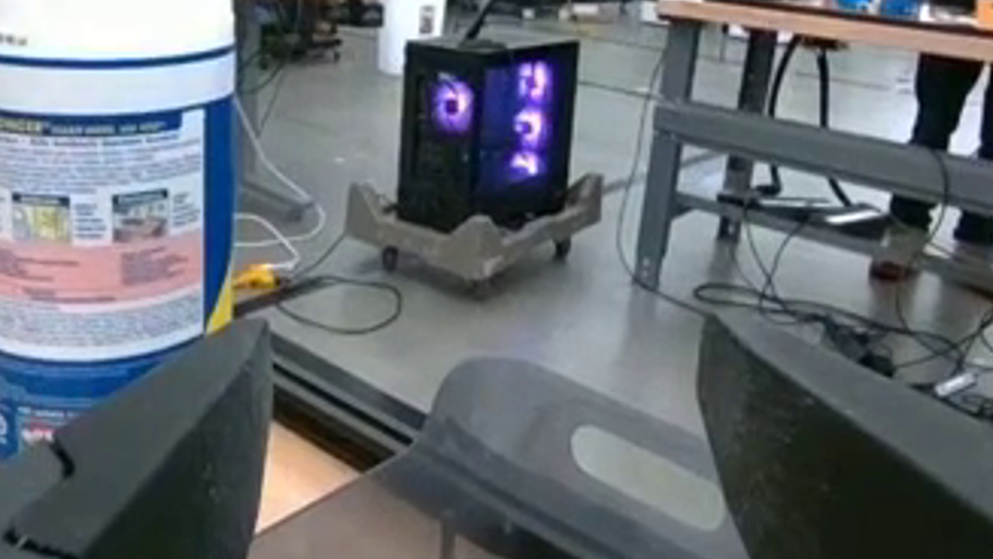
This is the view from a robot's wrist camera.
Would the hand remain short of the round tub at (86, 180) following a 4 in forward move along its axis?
Yes.
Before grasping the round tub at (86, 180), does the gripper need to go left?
Yes.
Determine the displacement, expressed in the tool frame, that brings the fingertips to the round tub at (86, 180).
4.6 in to the left / 2.6 in down / 9.2 in forward.
